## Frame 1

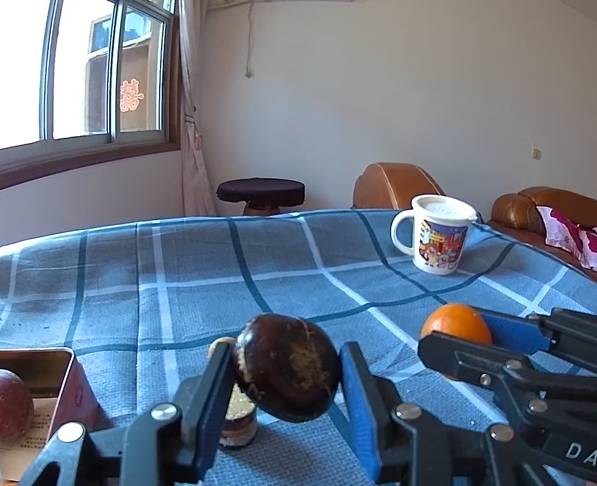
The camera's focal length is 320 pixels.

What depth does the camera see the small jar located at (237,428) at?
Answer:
16.3 cm, roughly.
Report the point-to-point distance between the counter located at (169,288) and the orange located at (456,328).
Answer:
Somewhere around 30.4 cm.
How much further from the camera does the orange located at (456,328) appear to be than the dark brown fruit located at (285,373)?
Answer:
Roughly 3.8 cm farther from the camera.
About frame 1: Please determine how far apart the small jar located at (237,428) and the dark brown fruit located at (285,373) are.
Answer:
It comes to 9.6 cm.
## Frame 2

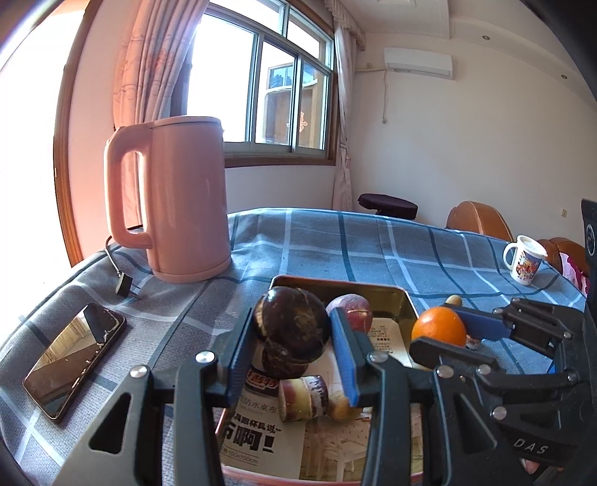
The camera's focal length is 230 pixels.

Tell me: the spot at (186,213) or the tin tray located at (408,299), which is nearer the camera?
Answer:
The tin tray located at (408,299) is in front.
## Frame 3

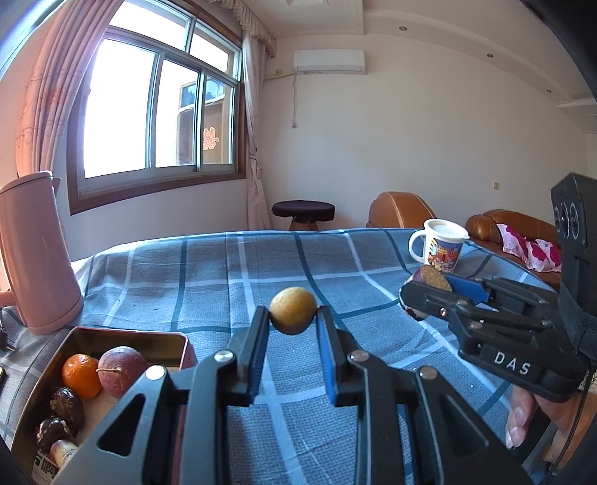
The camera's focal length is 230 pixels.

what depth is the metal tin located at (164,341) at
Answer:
I'd estimate 17.7 cm.
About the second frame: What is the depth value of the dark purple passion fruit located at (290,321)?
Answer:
10.5 cm, roughly.
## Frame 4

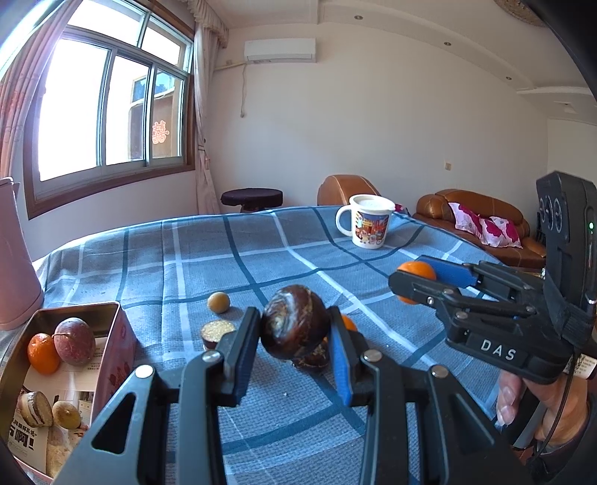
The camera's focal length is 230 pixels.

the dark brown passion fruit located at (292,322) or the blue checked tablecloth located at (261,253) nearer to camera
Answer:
That would be the dark brown passion fruit.
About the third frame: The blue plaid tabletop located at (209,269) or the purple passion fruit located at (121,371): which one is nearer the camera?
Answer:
The purple passion fruit, I think.
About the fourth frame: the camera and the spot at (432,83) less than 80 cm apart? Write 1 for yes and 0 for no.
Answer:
0
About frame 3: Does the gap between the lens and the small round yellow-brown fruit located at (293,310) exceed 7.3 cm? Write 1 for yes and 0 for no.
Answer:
1
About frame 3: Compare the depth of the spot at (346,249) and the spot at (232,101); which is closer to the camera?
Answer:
The closer one is the spot at (346,249).
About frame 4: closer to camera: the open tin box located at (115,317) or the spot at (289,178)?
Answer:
It looks like the open tin box located at (115,317) is nearer.
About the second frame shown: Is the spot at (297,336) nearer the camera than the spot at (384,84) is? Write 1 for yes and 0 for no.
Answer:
1
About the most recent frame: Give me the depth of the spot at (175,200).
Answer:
About 187.5 cm from the camera.
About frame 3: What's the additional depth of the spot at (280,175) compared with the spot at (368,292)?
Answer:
Approximately 214.1 cm.
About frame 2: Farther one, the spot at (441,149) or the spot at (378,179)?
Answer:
The spot at (378,179) is the farther one.
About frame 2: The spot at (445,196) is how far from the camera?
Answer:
It's 201.5 cm away.
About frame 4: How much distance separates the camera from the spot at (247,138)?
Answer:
It's roughly 227.9 cm from the lens.
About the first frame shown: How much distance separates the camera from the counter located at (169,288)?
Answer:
Estimated at 34.3 cm.
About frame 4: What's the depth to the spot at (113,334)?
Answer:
The spot at (113,334) sits about 14.7 cm away.
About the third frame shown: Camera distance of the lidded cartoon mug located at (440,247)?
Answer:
Somewhere near 37.0 cm.
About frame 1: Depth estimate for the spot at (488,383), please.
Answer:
Estimated at 10.5 cm.
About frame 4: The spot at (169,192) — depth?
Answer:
Approximately 175.7 cm.
